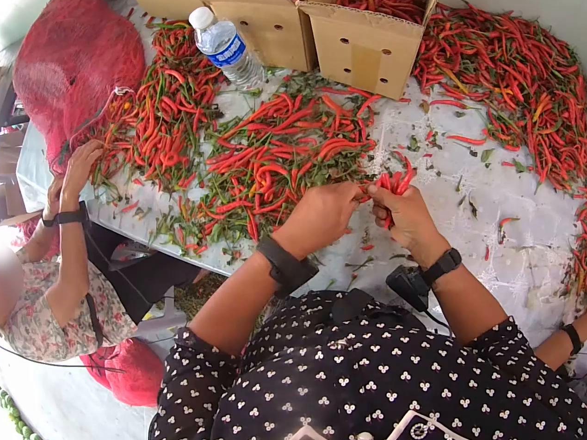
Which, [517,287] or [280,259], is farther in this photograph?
[517,287]

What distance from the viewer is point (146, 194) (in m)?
0.532

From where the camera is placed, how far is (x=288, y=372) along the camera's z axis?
0.215 meters

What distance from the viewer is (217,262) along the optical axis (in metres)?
0.503

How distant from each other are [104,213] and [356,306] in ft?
1.865

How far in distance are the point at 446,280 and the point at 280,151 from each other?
336 millimetres

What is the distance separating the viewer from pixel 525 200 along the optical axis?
420mm

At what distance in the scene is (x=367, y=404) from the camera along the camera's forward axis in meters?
0.171

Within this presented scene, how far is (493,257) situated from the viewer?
42.9 cm

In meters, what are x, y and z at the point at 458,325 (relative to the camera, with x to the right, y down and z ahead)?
(0.218, 0.143, 0.316)

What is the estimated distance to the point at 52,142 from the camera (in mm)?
568

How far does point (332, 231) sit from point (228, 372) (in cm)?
21.3

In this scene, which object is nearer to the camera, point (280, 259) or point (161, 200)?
point (280, 259)

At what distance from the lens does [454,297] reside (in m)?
0.322

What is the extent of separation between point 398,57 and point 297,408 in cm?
41.2

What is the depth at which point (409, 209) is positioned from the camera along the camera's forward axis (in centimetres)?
35.9

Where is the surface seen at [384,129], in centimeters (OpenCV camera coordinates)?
(16.0, -16.0, 46.6)

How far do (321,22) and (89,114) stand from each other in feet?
2.004

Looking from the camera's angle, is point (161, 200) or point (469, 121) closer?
point (469, 121)

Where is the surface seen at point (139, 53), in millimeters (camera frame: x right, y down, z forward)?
(-392, -410, 542)

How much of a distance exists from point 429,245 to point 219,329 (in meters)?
0.285
